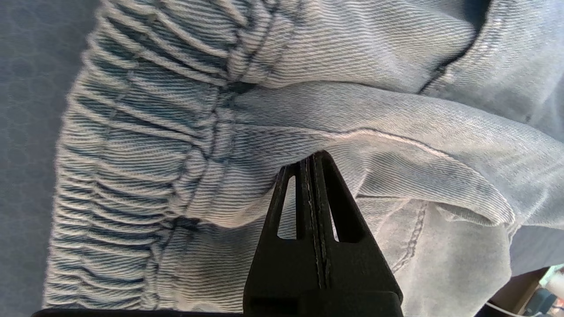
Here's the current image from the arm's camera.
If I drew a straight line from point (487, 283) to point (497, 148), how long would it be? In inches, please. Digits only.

6.3

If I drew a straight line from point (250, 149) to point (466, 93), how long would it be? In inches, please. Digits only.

5.3

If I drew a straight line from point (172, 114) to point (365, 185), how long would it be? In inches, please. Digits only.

4.2

